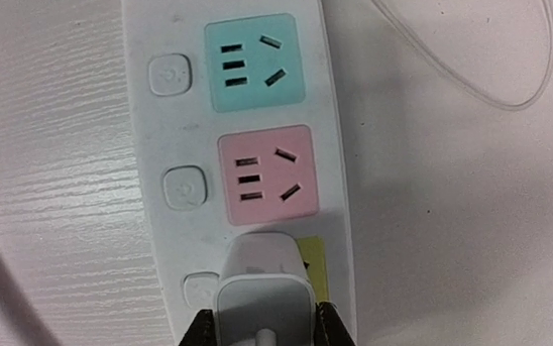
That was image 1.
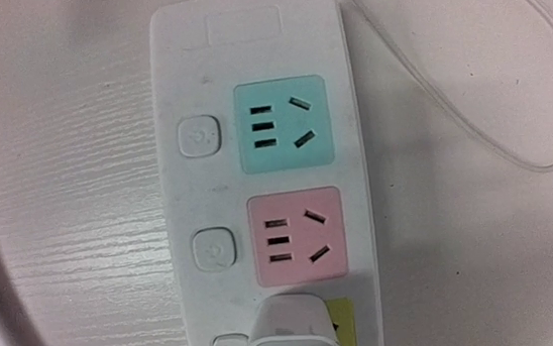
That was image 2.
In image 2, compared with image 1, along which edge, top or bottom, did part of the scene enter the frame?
Top.

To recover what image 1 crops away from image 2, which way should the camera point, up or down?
Up.

